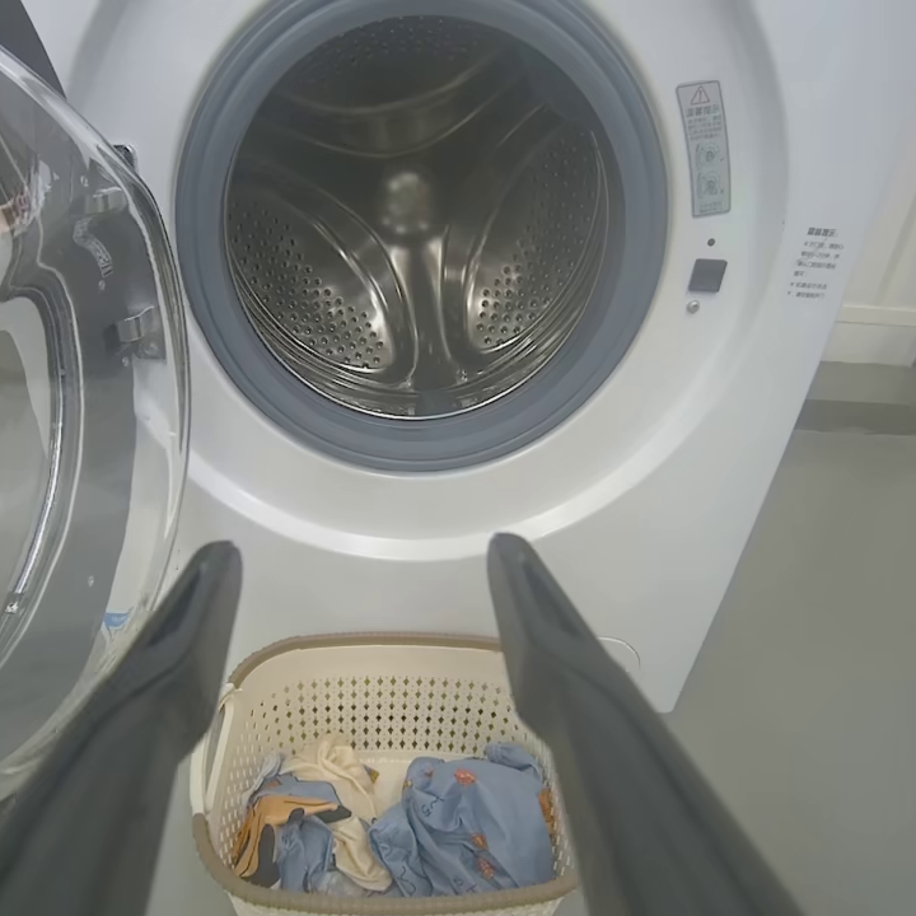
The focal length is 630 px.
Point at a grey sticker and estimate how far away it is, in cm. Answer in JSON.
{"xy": [701, 93], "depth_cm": 37.3}
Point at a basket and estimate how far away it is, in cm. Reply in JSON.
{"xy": [401, 691], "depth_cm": 58.6}
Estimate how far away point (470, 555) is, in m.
0.533
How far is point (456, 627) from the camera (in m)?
0.576
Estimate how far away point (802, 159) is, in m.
0.377
